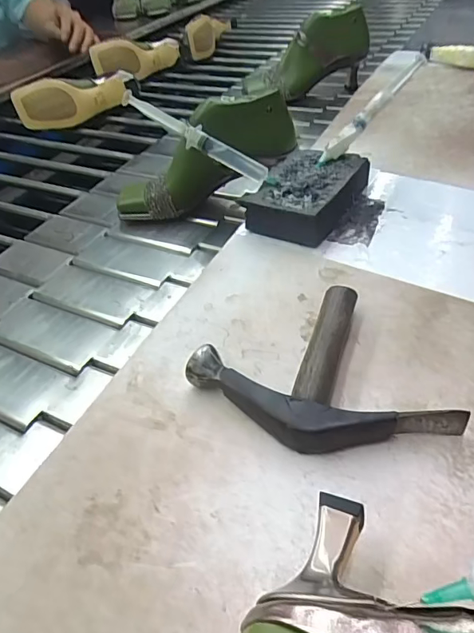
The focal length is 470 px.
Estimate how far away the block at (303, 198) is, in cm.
47.3
